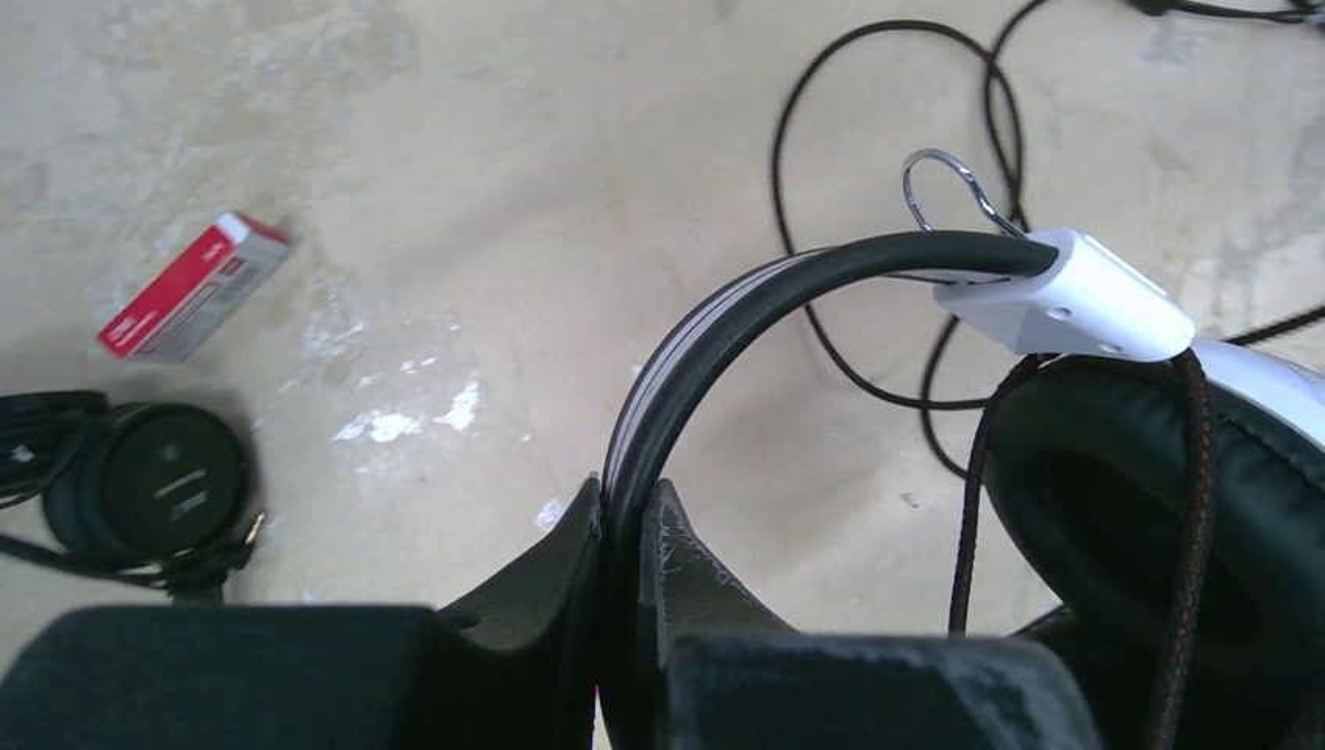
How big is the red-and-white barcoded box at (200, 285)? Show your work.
Physical span: about 7.8 cm
Endpoints: (126, 360), (261, 225)
Apparent span = sqrt((261 - 126)^2 + (360 - 225)^2) = 191 px
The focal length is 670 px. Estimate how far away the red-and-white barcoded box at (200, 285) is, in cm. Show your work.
Distance = focal length * physical span / apparent span = 670 * 7.8 / 191 = 27.4 cm
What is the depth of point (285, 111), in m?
0.315
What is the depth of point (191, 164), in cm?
31.1
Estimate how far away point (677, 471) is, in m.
0.343
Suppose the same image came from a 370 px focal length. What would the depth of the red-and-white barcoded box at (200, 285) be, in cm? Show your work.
Distance = focal length * physical span / apparent span = 370 * 7.8 / 191 = 15.1 cm
